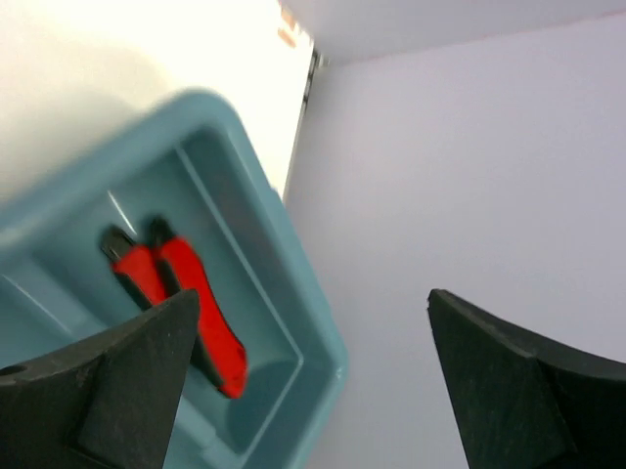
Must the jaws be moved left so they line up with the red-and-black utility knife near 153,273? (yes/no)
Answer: Yes.
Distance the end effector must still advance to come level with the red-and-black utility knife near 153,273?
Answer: 7.5 cm.
